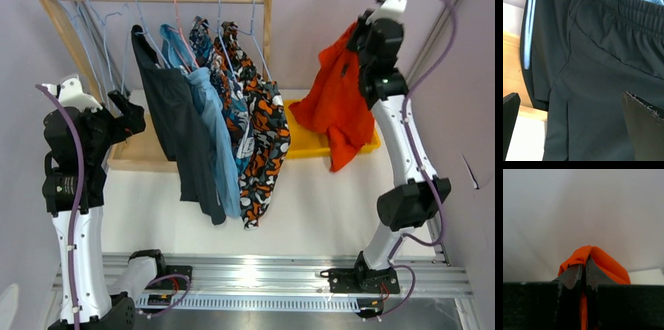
Operator: If the hand keeps moving straight where it points, how far until the fingertips are level with the dark grey shorts at <616, 69>?
Robot: 91mm
Operator: So if I just push forward from here, do I pass within 46mm of the dark grey shorts at <616, 69>?
Robot: nope
